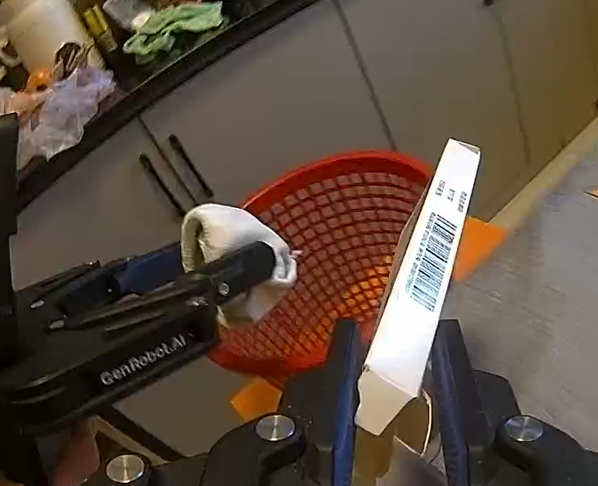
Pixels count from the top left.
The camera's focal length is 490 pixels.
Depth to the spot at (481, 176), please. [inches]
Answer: Maybe 45.3 inches.
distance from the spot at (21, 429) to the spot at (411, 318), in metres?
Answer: Somewhere around 0.131 metres.
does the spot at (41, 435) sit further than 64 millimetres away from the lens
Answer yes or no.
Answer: yes
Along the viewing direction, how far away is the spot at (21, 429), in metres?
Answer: I'd say 0.136 metres.
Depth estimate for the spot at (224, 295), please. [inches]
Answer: Somewhere near 8.0 inches.
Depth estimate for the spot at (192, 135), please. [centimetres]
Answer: Roughly 76.9 centimetres.
